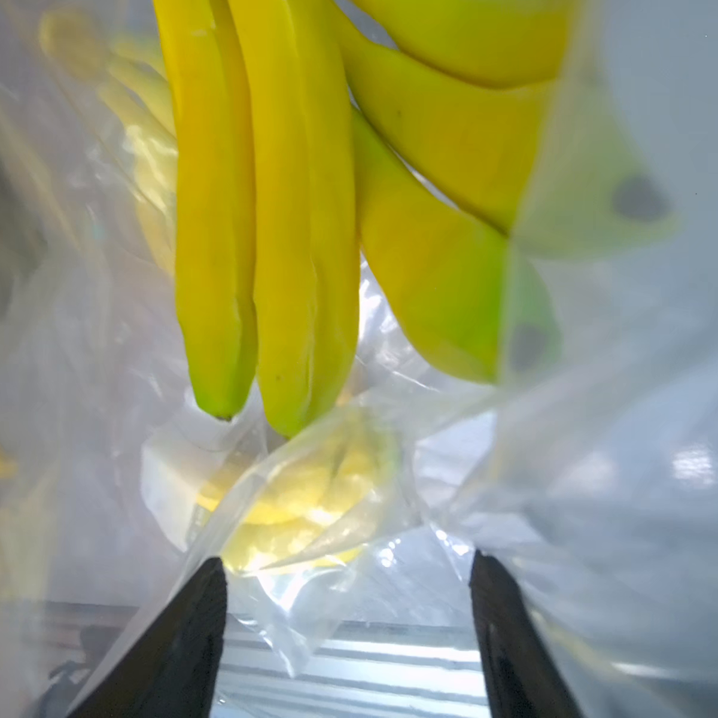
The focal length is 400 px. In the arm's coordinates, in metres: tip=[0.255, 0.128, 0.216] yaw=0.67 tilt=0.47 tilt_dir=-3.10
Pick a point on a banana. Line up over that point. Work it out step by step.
Banana: at (301, 106)
Where the gripper would land: (465, 371)
Error right in the image ≈ -0.033 m
Error up in the image ≈ 0.112 m
Image right, in the arm's axes = (cos(yaw), sin(yaw)) = (cos(0.67), sin(0.67)) = (0.784, 0.621)
Image up, in the arm's axes = (-sin(yaw), cos(yaw)) = (-0.621, 0.784)
Move = error right * image right + error up * image up = -0.033 * (0.784, 0.621) + 0.112 * (-0.621, 0.784) = (-0.095, 0.067) m
Goal = tip + move = (0.255, 0.128) + (-0.095, 0.067) = (0.160, 0.195) m
Distance to move = sqrt((-0.095)^2 + 0.067^2) = 0.116 m
Already lined up (within 0.02 m)? 0.116 >= 0.02, so no
